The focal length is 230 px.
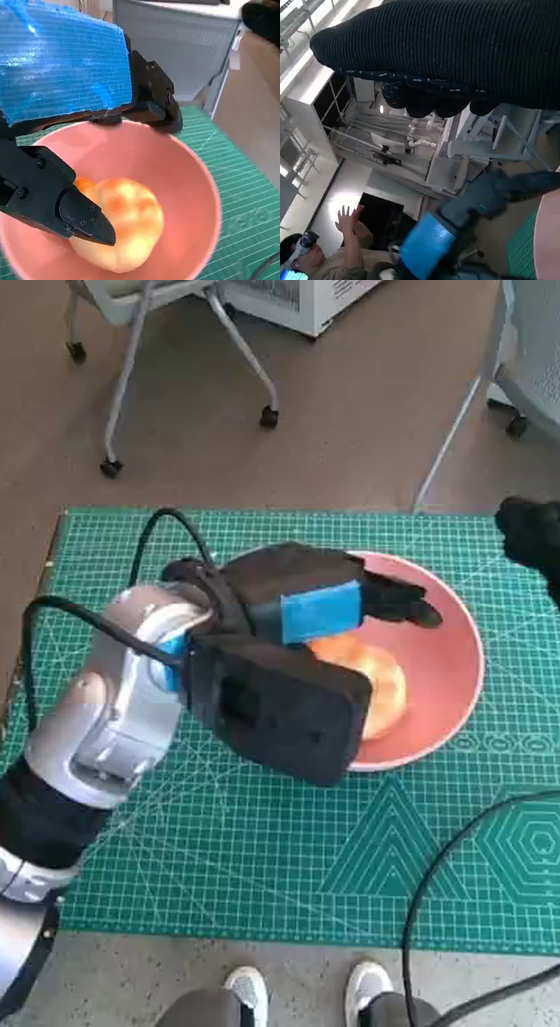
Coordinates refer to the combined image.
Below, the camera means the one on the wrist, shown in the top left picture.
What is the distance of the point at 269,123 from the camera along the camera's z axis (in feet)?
5.64

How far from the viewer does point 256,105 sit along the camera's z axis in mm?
1879

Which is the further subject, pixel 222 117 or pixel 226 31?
pixel 222 117

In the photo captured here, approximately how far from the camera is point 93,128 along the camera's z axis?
0.907 ft

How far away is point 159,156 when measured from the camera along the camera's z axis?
0.953 feet

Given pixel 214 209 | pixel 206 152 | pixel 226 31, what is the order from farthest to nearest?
1. pixel 226 31
2. pixel 206 152
3. pixel 214 209

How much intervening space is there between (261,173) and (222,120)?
1.35 metres

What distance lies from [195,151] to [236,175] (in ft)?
0.25

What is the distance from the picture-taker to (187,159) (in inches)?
10.40

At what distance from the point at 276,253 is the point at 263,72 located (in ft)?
8.23

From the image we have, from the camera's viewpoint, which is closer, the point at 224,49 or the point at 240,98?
the point at 224,49

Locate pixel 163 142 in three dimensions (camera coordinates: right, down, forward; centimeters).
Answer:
(2.8, 0.3, 28.1)

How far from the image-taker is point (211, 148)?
415 mm

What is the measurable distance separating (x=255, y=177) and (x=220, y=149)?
7.3cm

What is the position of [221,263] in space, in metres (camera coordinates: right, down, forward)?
(0.094, 0.141, 0.262)

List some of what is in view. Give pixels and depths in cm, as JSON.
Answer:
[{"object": "smooth pink bowl", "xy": [191, 193], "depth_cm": 25.6}]

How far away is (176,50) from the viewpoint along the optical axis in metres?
0.84

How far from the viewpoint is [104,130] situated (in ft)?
0.93
